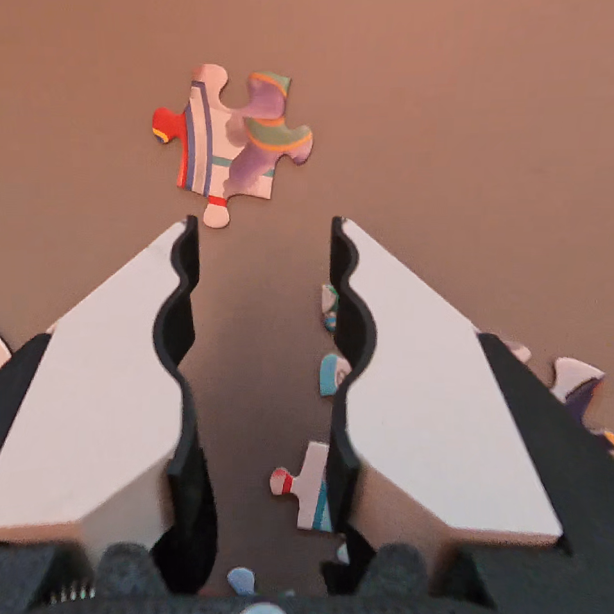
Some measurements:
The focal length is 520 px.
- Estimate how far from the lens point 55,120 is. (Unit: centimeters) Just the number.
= 17.0
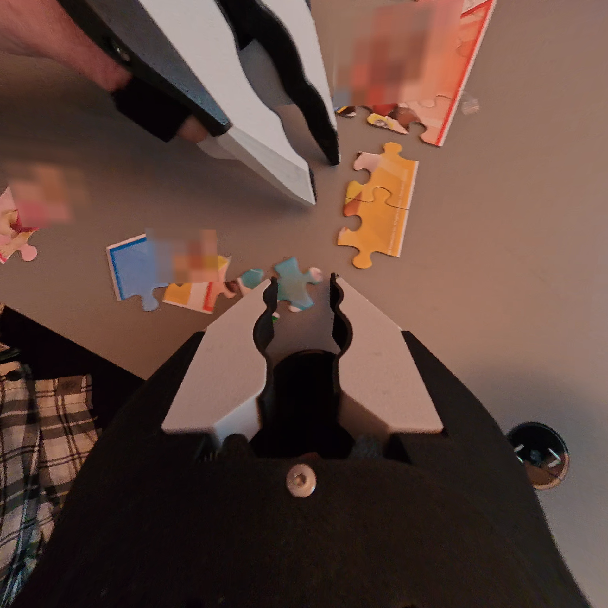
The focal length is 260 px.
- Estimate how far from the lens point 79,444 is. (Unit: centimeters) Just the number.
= 27.2
